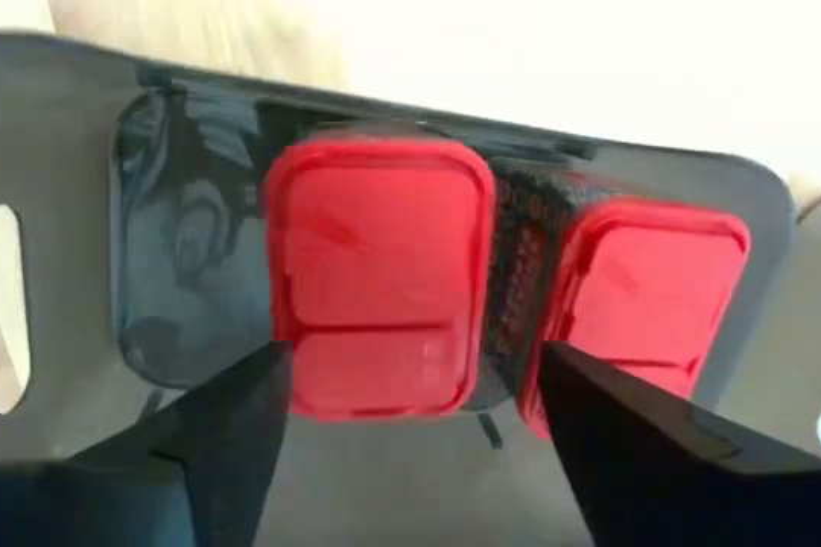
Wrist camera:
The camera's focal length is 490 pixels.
**Question:** As pictured, is the red boxy tin at pixel column 621, row 271 to the left or the right of the gripper fingers?
[1] left [2] right
**Answer:** [2]

**Question:** The red boxy tin at pixel column 621, row 271 is where the lid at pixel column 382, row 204 has to end up. Which way does it move, left or right?
[1] right [2] left
**Answer:** [1]

